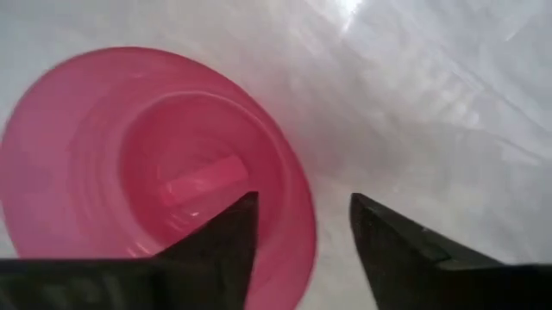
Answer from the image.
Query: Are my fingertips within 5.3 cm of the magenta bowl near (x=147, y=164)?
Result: no
